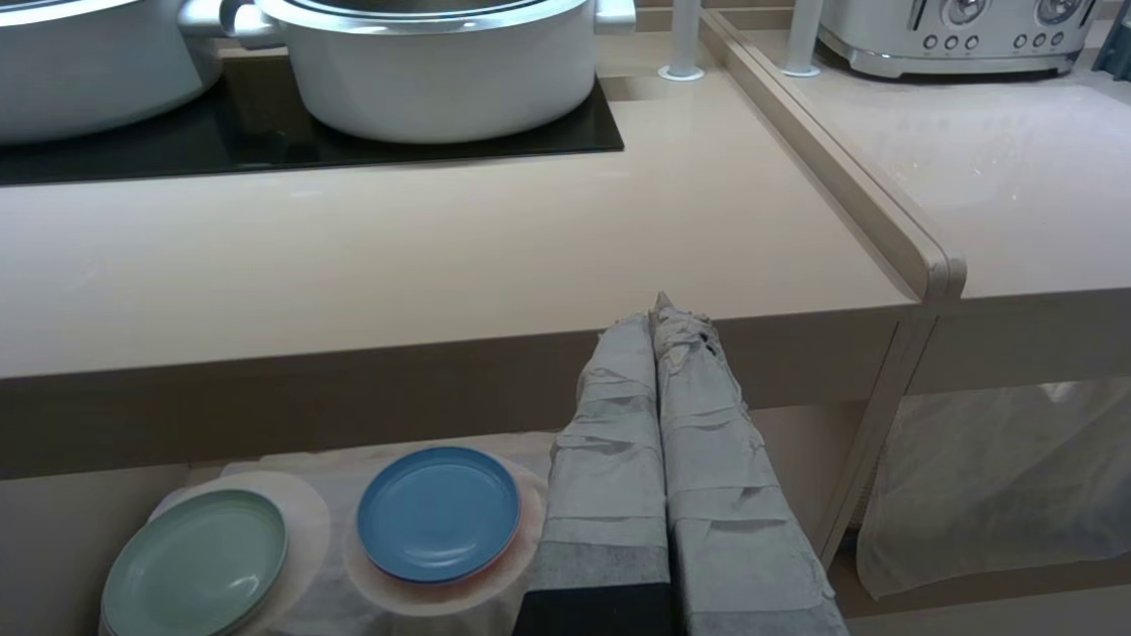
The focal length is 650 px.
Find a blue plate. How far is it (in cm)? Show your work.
Pixel: (437, 520)
Opposite edges: (361, 540), (516, 488)
Apparent size = sqrt((516 - 361)^2 + (540 - 488)^2) = 163 px
Actual size ≈ 18.7 cm
Distance = focal length * actual size / apparent size = 650 * 18.7 / 163 = 74.6 cm
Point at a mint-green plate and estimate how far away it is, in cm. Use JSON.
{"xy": [200, 560], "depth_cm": 73.0}
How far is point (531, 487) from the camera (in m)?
0.799
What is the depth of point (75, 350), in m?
0.397
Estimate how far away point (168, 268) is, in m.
0.463
